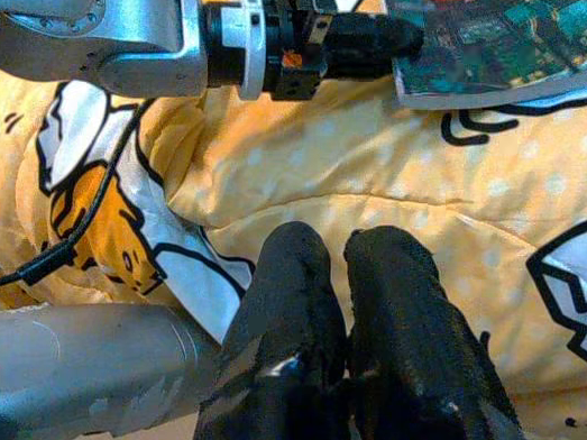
> distance camera pixel column 407, row 0
(in inches)
12.7 inches
> Camera-to-pixel column 294, row 306 range? (in inches)
2.7 inches
> Tell me how far into the scene pixel column 585, row 336 sits, measured from the camera. (in inches)
9.7 inches
